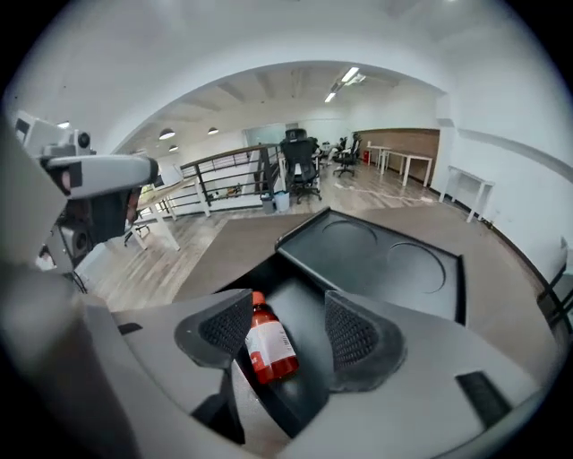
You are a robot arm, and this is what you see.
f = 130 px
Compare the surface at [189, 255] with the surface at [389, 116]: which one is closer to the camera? the surface at [189, 255]
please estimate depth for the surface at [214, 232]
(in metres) 2.00 m
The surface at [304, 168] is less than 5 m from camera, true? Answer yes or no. yes
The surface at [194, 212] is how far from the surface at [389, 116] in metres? 6.58 m
